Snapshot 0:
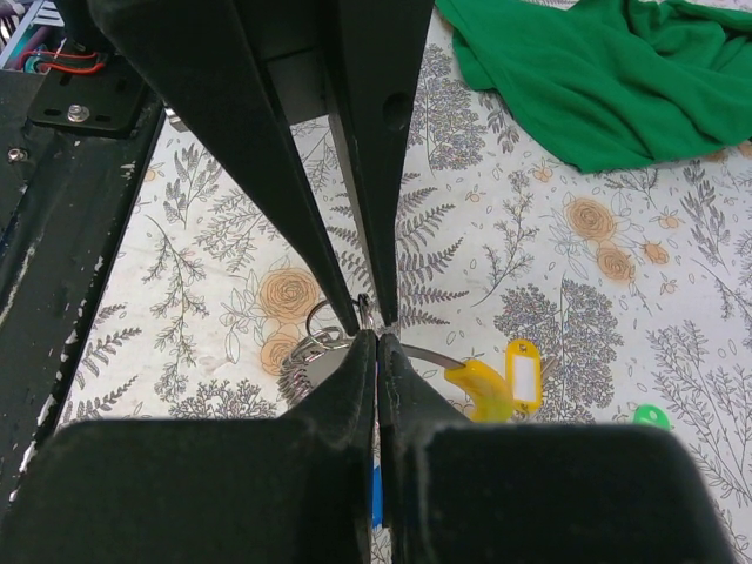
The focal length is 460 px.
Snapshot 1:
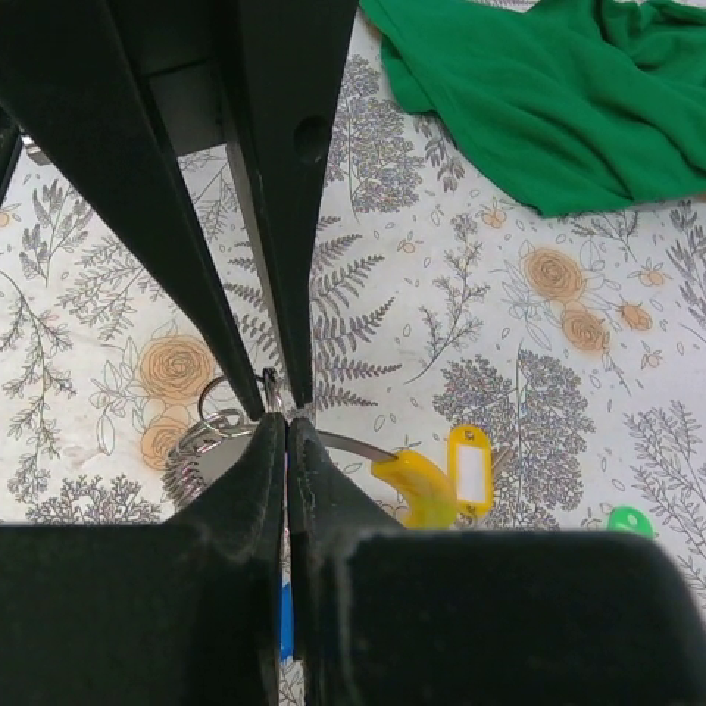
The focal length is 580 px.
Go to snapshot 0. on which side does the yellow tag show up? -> right
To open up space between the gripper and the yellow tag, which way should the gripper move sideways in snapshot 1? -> left
